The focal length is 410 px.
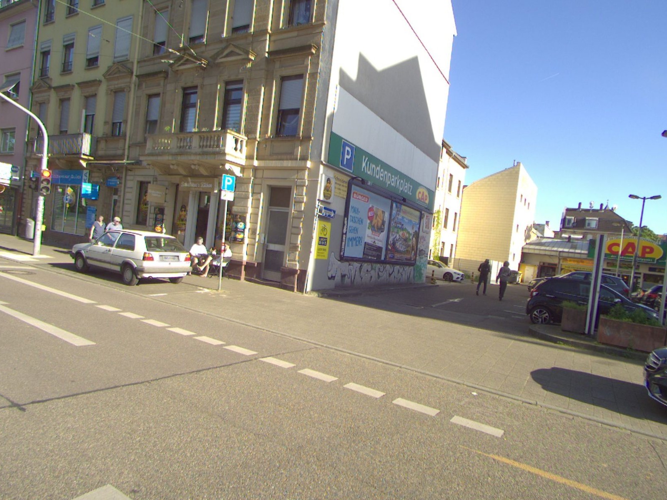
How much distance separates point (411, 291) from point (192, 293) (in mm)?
10402

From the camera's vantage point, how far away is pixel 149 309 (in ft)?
27.9

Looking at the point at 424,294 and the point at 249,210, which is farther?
the point at 424,294

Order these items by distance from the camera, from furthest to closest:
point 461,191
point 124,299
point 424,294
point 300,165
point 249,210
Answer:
1. point 461,191
2. point 424,294
3. point 249,210
4. point 300,165
5. point 124,299

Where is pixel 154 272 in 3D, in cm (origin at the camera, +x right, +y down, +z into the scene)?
(-475, 59, 1100)

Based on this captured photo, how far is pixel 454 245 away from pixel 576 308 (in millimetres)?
36243

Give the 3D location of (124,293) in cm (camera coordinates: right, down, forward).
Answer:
(-516, 104, 1021)

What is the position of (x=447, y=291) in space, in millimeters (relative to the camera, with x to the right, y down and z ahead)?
(5688, 2020, 20357)

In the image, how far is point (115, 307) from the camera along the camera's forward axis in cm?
821

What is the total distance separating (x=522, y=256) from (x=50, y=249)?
47.6 metres

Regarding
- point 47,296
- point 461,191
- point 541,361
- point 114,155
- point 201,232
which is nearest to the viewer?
point 541,361

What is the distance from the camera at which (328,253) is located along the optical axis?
559 inches

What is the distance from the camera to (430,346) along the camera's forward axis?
804 cm

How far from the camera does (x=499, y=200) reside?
144 feet

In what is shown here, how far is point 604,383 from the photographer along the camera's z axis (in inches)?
267

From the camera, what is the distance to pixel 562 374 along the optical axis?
7.07 m

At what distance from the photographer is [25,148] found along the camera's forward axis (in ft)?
77.4

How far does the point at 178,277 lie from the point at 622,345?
11.3 m

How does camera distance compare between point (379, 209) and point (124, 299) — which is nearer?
point (124, 299)

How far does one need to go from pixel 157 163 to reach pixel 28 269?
6019 millimetres

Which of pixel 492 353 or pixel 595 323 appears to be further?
pixel 595 323

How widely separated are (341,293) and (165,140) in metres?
8.82

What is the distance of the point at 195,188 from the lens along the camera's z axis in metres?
15.7
